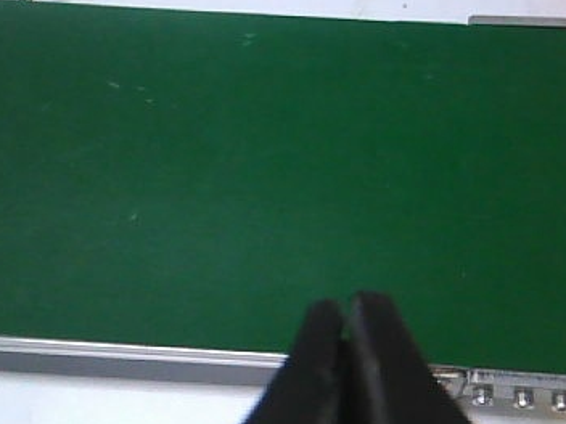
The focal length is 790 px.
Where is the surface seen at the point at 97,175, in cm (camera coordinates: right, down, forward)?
(-7.5, -1.5, 32.7)

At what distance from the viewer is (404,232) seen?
0.31 m

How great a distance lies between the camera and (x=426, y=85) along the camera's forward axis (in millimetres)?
329

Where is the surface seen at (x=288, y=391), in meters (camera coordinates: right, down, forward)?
(0.001, 0.019, 0.088)

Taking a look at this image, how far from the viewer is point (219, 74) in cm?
33.9

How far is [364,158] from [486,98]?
0.192 ft

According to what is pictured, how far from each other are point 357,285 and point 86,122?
0.13 m

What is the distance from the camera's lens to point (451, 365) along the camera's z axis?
0.29m

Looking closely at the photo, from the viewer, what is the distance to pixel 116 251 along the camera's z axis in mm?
315

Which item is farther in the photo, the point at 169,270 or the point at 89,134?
the point at 89,134

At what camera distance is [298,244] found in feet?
1.01

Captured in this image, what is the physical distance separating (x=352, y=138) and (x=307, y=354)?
23.4 centimetres

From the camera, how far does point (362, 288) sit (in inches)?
11.86

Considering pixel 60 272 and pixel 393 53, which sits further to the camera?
pixel 393 53

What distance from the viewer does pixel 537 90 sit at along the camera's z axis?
1.062ft

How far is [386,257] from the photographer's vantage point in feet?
1.00

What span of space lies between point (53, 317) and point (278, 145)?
0.351 feet

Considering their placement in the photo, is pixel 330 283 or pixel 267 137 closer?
pixel 330 283

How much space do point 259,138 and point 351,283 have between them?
0.07 metres

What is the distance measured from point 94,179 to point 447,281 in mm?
147

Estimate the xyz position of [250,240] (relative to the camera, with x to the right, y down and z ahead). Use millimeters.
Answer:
(-13, 11, 312)
